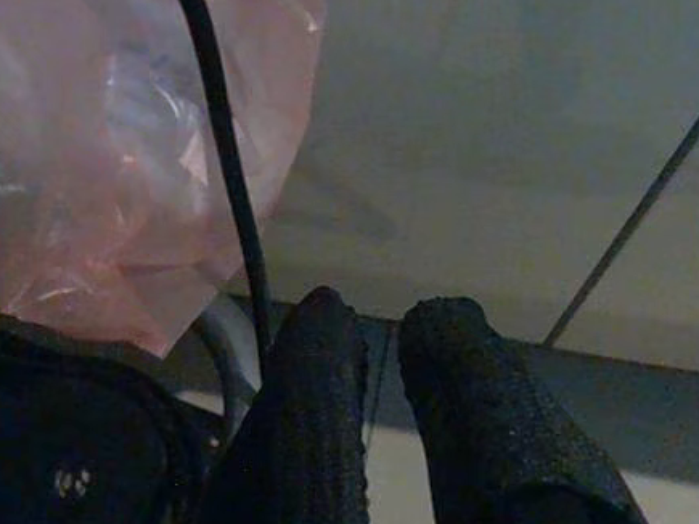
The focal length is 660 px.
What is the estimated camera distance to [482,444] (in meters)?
0.066

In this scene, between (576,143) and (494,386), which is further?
(576,143)

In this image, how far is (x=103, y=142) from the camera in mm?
162

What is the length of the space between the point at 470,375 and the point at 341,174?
13.38 inches

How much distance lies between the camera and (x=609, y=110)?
312mm

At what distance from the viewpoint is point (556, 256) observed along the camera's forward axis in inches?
17.79

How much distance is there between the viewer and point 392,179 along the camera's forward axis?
40.0 centimetres

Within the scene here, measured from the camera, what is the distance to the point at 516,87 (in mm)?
309

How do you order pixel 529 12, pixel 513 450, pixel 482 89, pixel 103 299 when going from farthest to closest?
pixel 482 89 → pixel 529 12 → pixel 103 299 → pixel 513 450

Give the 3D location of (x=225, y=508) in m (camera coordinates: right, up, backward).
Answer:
(-0.012, -0.024, -0.063)

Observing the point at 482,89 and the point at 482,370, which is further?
the point at 482,89

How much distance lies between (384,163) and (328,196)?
2.46 inches

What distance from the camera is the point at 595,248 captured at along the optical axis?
43.3cm

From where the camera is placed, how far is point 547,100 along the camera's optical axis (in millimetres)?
314

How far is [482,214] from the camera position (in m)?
0.418

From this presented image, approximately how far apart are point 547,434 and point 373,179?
34.6 cm

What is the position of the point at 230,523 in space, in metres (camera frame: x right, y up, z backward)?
(-0.012, -0.025, -0.061)

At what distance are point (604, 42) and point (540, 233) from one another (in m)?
0.171

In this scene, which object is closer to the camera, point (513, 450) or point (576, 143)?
point (513, 450)

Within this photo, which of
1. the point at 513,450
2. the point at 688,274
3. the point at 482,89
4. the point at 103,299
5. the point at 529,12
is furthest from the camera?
the point at 688,274

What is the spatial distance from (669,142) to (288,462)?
1.044ft

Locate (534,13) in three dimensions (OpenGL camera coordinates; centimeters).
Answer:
(7.5, 10.1, -26.8)

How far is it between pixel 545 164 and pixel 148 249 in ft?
0.801
